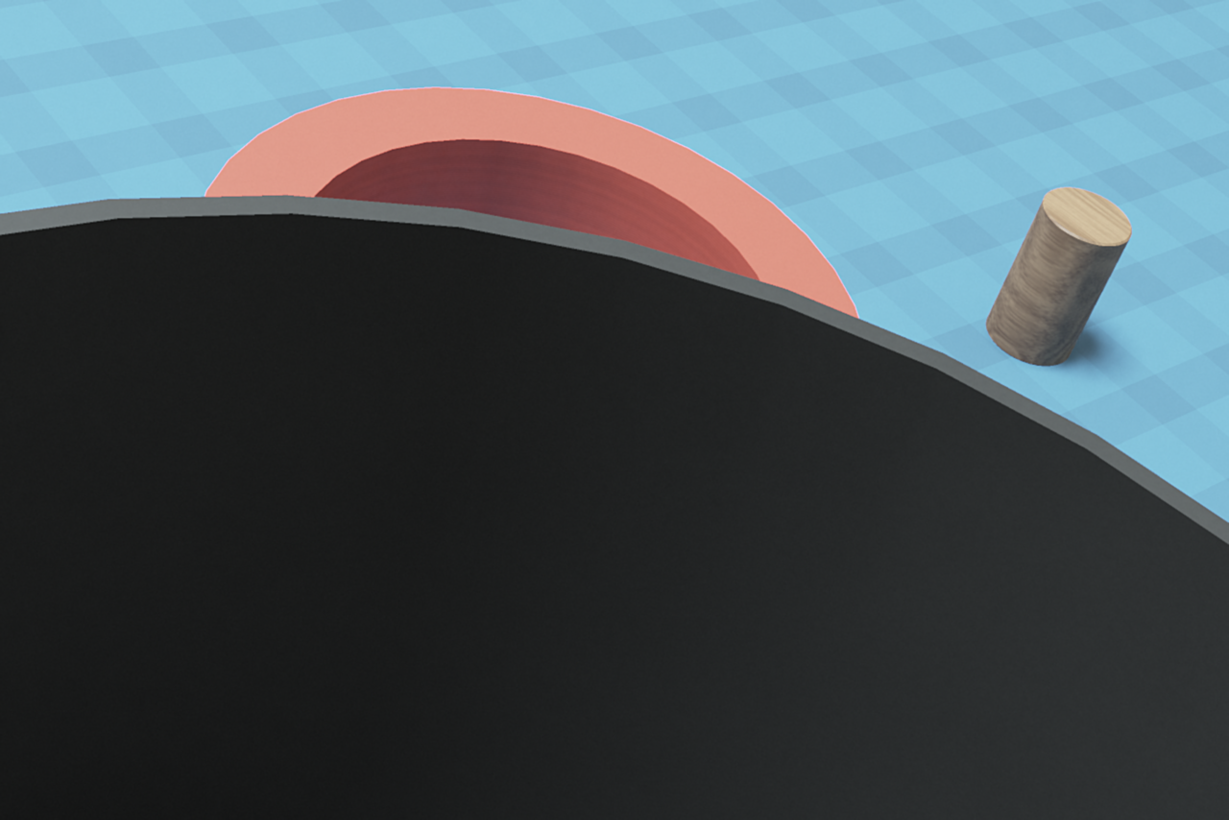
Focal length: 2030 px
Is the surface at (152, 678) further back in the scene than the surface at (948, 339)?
no
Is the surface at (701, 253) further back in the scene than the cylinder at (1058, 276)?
no
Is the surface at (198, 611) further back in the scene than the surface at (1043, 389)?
no
